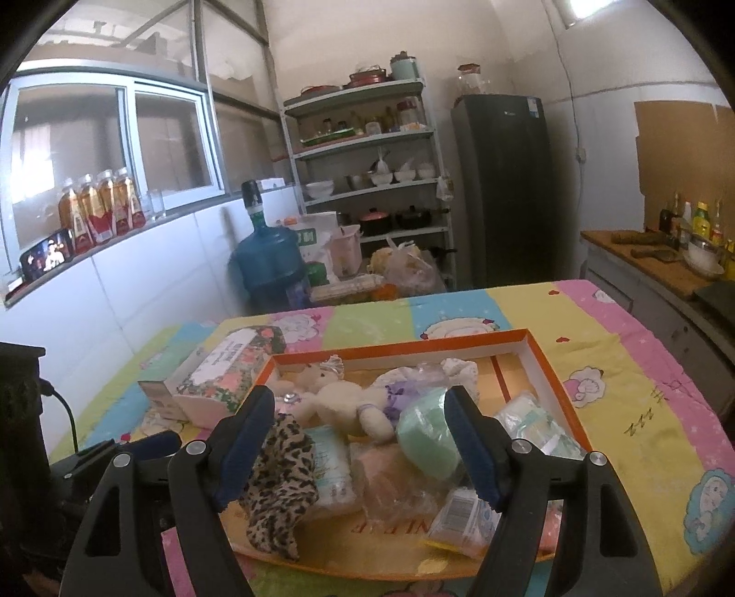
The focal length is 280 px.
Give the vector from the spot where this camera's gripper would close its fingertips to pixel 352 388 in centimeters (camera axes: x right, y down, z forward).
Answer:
(-0.8, 2.0, 8.3)

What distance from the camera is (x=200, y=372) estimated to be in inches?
10.79

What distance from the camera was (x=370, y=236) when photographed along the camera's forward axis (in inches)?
74.89

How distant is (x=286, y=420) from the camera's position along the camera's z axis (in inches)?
7.26

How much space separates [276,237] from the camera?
0.97m

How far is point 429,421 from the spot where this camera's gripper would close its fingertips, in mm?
43

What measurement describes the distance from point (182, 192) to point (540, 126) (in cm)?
192.7

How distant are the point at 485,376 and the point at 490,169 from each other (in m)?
1.63

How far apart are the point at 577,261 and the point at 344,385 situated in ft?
6.57

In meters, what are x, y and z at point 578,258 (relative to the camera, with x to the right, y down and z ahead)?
(1.467, -0.380, 1.477)

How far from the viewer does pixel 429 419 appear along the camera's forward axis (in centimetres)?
14.3

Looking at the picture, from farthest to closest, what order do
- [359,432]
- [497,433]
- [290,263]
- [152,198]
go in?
1. [290,263]
2. [152,198]
3. [359,432]
4. [497,433]

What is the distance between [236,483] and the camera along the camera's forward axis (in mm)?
68

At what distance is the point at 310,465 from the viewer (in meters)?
0.16

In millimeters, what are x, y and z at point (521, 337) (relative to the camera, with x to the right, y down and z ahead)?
(170, 25, 268)

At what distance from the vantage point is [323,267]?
52.20 inches

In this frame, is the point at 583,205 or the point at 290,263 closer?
the point at 290,263

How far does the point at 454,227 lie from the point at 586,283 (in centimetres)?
174.1

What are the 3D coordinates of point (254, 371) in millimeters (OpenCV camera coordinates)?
(-116, 62, 288)

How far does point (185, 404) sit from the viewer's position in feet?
0.83

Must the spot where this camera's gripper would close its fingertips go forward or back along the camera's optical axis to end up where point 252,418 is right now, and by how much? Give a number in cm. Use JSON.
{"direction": "back", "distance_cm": 4.0}

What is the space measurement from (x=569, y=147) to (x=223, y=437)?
2.13 m

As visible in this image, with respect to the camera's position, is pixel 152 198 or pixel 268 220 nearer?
pixel 152 198

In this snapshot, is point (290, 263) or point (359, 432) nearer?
point (359, 432)

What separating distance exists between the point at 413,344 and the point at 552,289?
29.1 centimetres

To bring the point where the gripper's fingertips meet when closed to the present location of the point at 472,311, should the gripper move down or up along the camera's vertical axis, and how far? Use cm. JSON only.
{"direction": "up", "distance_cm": 4.1}

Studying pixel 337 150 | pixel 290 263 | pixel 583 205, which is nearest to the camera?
pixel 290 263
